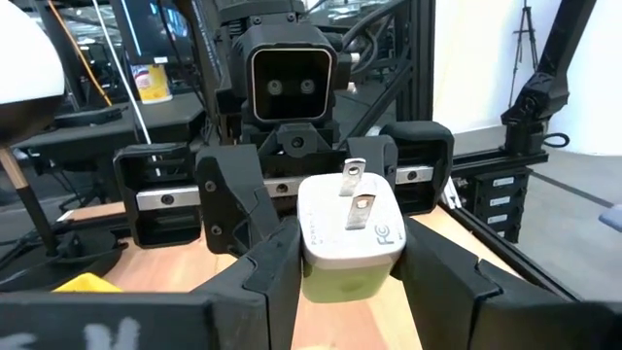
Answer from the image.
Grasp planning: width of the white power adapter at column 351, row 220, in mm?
31 mm.
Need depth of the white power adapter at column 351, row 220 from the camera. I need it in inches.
3.7 in.
